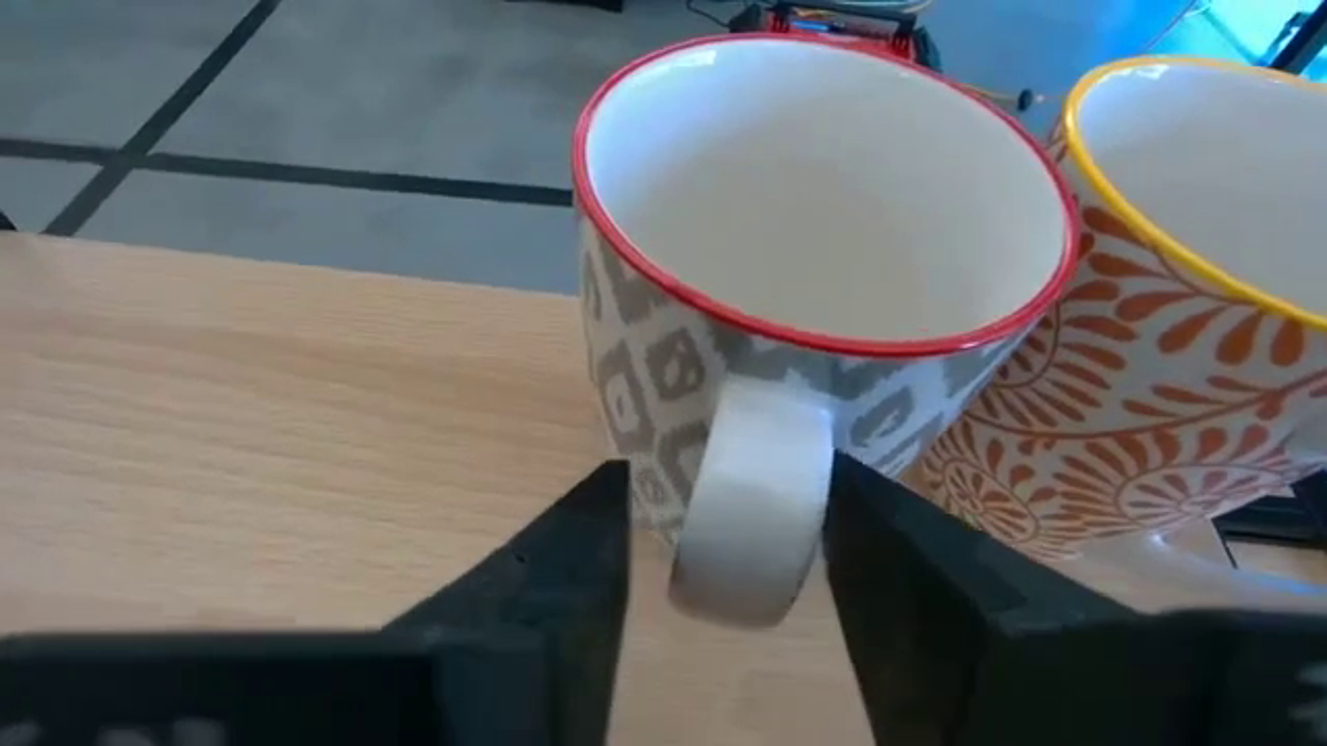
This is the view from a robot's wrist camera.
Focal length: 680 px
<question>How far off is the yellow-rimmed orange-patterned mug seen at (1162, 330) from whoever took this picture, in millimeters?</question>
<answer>110 mm.</answer>
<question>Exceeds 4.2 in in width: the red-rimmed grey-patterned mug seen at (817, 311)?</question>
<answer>No.</answer>
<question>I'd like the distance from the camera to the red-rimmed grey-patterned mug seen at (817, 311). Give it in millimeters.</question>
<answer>144 mm.</answer>
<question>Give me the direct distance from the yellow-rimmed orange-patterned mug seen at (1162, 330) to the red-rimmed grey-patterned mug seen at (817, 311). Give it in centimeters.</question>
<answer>6 cm.</answer>
